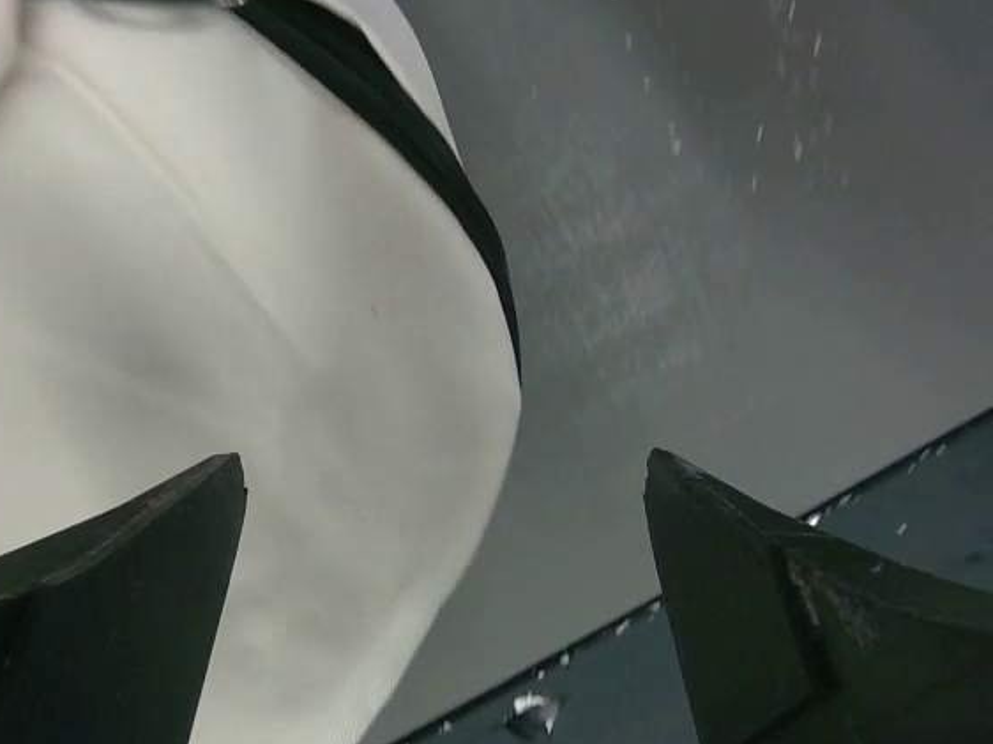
How far in front of the end effector tip, along its axis, is the black zipper (inches)? Round it. Just the number.
3
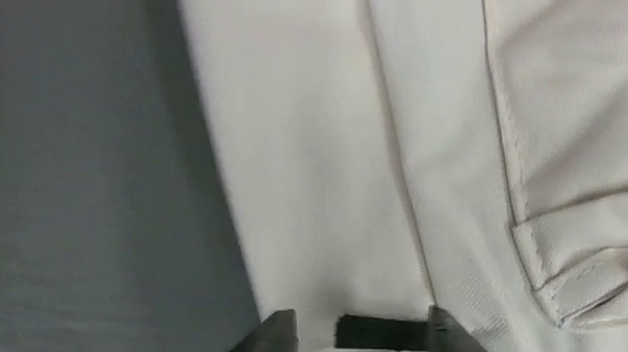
How far in front of the end effector tip, along its axis, is the cream fabric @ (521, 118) (inches)? Round it. Just the number.
2
